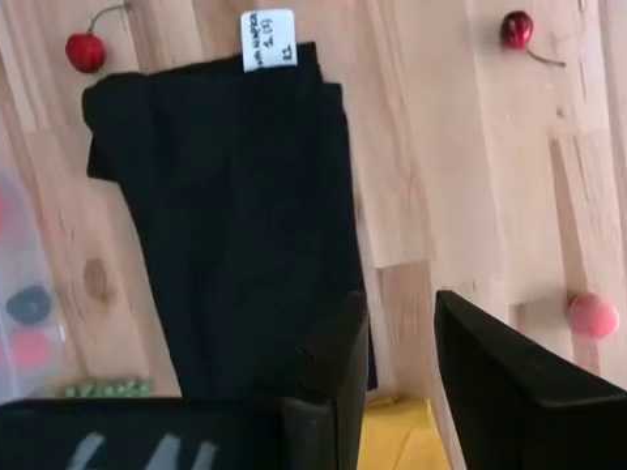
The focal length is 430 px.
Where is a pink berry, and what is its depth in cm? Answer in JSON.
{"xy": [592, 315], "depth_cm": 28.1}
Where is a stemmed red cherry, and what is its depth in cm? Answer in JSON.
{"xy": [516, 30], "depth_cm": 26.7}
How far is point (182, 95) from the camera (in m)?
0.264
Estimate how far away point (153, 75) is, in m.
0.263
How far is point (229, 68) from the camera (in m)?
0.277
